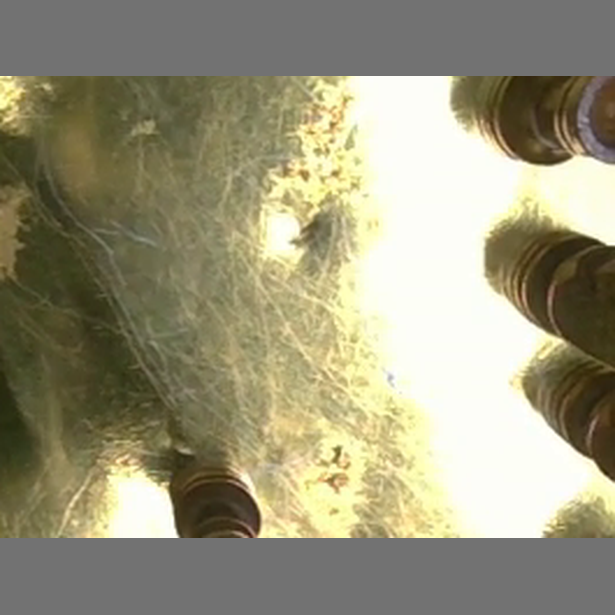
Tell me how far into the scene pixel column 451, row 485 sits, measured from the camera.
0.186m
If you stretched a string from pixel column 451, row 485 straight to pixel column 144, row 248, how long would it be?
0.071m
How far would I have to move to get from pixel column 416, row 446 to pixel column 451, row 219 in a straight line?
0.040m
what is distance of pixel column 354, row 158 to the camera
0.171m
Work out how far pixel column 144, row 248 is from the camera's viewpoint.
0.168m
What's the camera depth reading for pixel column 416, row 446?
0.183m
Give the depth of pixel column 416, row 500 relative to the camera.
0.186m
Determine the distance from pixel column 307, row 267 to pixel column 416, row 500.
0.048m
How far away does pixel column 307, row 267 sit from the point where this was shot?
0.173m
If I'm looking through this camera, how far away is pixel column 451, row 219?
0.176m
